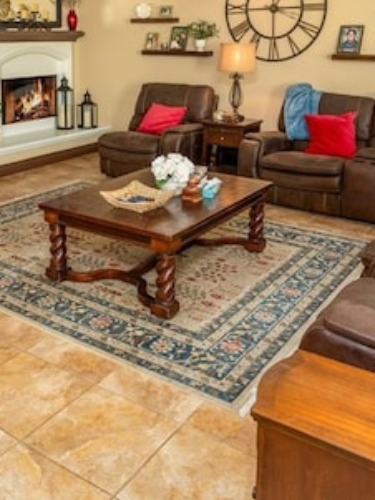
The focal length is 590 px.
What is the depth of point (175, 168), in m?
3.90
